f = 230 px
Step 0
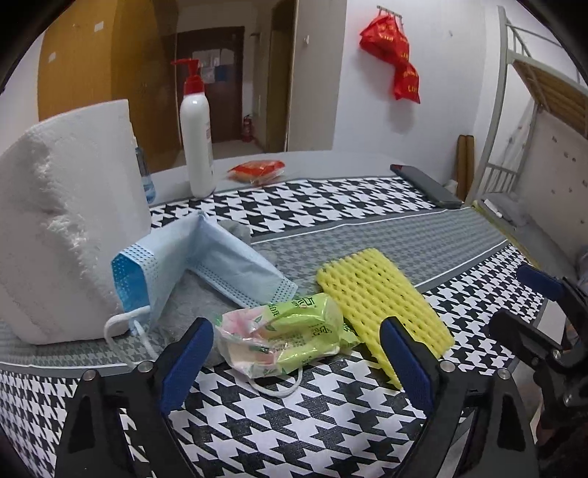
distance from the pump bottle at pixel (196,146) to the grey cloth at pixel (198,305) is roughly 8 inches
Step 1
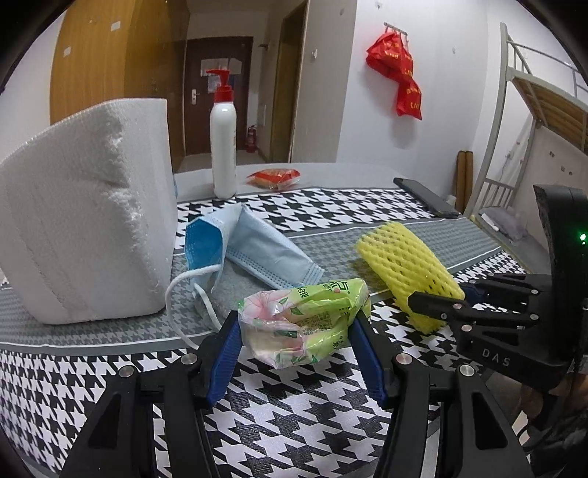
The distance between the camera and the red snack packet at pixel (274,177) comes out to 14 inches.
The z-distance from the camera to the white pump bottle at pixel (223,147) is 11 inches.
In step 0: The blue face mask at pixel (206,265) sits 6 inches from the camera.
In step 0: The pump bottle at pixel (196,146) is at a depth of 10 inches.
